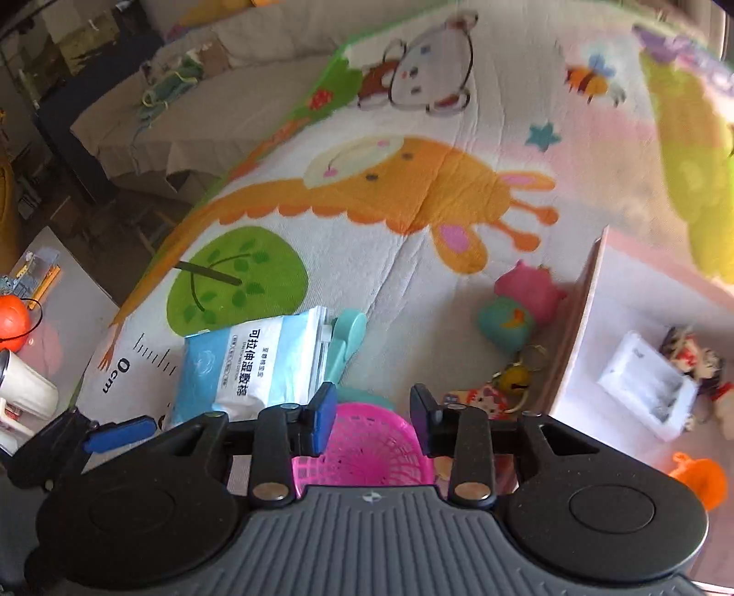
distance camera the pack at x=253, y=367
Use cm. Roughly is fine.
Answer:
20 centimetres
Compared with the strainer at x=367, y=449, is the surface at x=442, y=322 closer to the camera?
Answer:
no
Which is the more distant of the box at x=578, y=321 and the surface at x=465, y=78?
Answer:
the surface at x=465, y=78
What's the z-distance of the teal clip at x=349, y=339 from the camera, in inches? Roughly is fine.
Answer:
9 inches
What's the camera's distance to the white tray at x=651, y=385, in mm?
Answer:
181 millimetres
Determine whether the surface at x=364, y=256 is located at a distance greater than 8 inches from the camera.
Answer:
yes
